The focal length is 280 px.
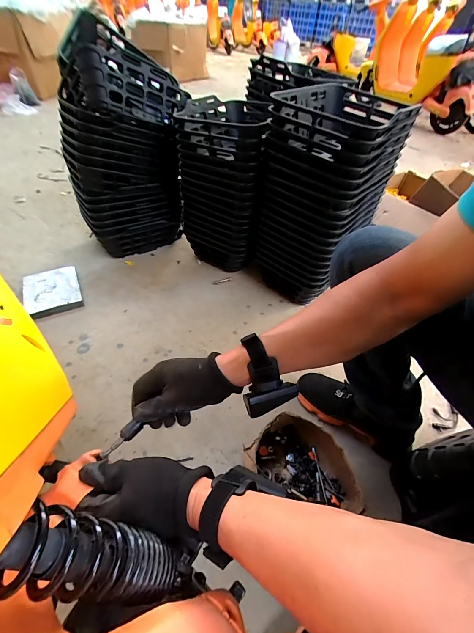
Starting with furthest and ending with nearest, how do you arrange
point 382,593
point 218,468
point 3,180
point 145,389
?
point 3,180
point 218,468
point 145,389
point 382,593

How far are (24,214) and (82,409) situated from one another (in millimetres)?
1018

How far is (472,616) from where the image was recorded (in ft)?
0.43

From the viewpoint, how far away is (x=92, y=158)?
771mm

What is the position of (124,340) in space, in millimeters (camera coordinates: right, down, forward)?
(-316, 68, 787)

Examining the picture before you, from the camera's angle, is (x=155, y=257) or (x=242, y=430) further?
(x=155, y=257)

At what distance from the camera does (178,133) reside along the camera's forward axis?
2.544 feet

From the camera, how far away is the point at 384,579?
157 mm

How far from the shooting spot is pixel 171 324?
0.83 m

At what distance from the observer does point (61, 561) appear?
0.18 m

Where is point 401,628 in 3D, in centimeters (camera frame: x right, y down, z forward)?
(8.2, 15.4, 13.8)

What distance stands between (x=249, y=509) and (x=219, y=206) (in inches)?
30.55

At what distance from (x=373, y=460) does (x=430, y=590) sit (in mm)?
535

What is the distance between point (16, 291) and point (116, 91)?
68.8 cm

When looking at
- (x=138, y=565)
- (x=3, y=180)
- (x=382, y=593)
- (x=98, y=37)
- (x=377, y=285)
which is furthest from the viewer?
(x=3, y=180)

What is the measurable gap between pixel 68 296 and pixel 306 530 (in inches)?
34.73

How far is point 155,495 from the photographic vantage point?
26.4 centimetres

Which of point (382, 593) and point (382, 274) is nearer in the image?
point (382, 593)

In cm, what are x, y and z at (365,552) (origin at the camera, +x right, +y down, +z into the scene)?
(8.0, 14.6, 17.3)

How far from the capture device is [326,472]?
0.58 m

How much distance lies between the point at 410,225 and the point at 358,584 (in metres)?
1.20

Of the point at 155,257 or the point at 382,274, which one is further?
the point at 155,257

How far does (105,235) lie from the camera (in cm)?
93.5
